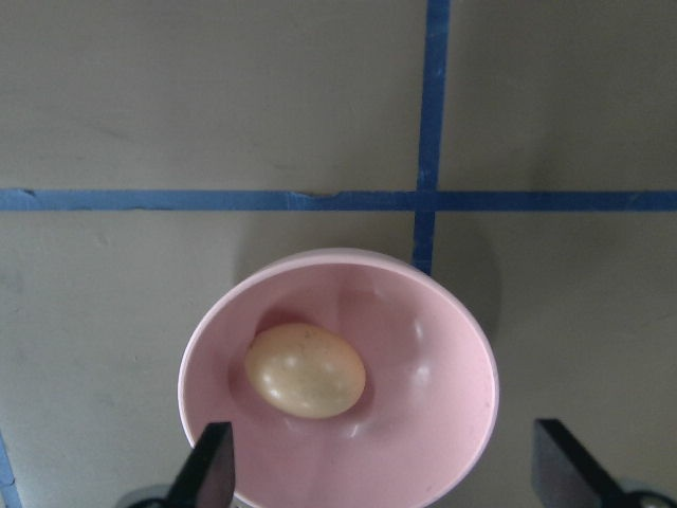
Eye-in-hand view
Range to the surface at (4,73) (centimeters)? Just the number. 21.0
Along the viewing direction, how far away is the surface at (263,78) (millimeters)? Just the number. 212
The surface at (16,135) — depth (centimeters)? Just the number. 22.0
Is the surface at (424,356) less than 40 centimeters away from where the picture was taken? yes
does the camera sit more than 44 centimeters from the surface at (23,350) no
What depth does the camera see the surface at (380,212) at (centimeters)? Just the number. 23.2
